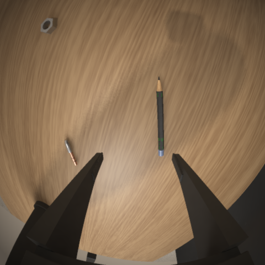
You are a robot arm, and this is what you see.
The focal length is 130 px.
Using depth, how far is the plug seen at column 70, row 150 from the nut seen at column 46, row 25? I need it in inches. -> 9.1 in
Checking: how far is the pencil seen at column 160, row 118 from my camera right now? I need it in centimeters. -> 19.1 cm
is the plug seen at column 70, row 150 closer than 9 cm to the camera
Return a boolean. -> false
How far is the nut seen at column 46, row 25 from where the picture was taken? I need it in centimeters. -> 14.2 cm
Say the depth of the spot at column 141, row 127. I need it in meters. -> 0.208 m
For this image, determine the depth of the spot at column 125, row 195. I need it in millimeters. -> 270 mm
